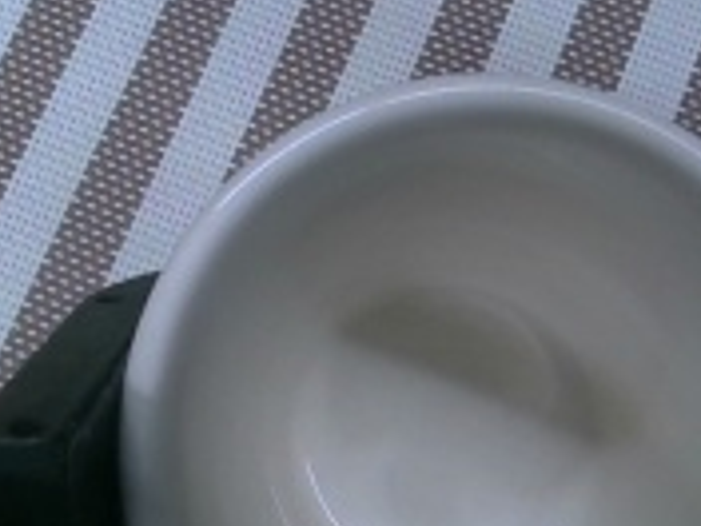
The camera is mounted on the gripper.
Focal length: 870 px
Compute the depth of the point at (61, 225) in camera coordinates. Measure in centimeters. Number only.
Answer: 15.1
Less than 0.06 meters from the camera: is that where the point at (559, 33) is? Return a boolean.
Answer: false
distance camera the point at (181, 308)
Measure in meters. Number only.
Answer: 0.079
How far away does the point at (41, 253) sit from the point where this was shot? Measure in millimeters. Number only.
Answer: 151
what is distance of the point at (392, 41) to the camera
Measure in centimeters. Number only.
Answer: 15.3
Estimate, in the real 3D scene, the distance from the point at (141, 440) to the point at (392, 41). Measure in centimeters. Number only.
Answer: 9.7
